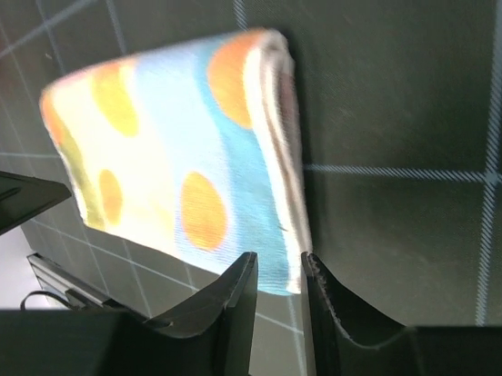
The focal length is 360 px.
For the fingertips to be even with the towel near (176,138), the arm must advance 0.07 meters.
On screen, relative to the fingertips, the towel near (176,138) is higher.
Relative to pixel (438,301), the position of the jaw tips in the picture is higher.
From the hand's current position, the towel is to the left.
